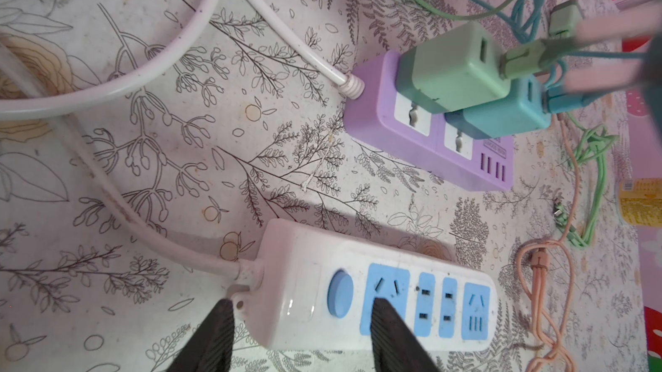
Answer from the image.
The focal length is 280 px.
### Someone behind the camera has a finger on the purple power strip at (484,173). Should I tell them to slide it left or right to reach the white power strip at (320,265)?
left

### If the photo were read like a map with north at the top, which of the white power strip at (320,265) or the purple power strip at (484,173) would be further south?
the white power strip

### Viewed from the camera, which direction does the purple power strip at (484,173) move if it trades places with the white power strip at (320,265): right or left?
left

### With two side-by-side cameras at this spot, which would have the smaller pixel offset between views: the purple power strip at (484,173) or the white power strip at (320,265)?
the purple power strip

